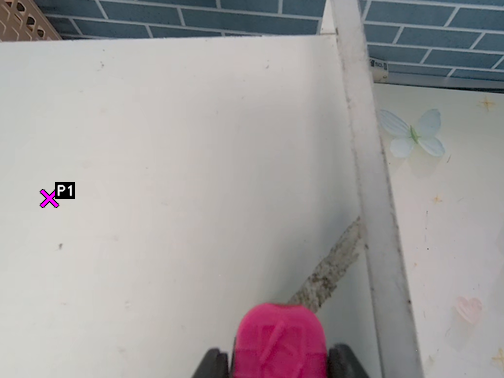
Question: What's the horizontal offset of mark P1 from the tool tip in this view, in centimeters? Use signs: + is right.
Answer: -9.2

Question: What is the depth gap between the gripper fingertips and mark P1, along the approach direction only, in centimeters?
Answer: 5.4

